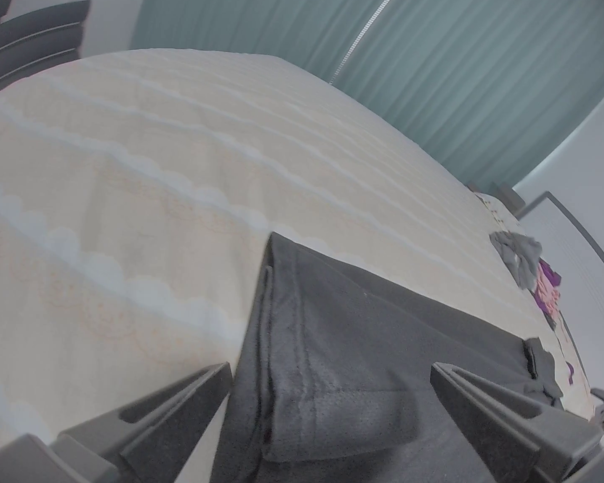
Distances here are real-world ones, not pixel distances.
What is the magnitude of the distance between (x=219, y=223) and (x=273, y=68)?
79.2 centimetres

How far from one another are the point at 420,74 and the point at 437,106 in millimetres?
244

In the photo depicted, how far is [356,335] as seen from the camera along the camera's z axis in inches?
4.80

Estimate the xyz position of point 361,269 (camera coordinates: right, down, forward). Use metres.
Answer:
(0.047, 0.022, 0.167)

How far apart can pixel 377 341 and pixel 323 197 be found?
138 mm

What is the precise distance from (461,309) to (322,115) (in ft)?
1.438

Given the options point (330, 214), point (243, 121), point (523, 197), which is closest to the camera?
point (330, 214)

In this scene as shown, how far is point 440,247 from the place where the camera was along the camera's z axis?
0.280 m

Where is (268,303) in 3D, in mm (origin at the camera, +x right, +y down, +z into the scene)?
(-19, 33, 115)

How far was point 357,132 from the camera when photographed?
47.1 cm

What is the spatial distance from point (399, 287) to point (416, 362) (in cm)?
6.6

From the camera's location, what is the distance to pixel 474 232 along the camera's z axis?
0.467 m

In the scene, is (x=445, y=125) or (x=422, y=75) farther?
(x=445, y=125)

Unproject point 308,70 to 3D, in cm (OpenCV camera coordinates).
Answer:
(1.2, -110.5, 122.4)

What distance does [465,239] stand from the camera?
0.379m

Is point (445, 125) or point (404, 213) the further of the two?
point (445, 125)

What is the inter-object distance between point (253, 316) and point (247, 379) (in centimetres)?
3.2

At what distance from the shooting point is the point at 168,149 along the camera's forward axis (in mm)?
157

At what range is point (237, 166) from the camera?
0.592ft

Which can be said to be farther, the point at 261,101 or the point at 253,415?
the point at 261,101

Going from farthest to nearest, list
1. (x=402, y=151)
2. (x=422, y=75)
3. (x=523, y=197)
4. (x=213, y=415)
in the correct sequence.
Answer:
(x=523, y=197) → (x=422, y=75) → (x=402, y=151) → (x=213, y=415)

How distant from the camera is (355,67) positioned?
1.156 m

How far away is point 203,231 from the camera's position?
12.8cm
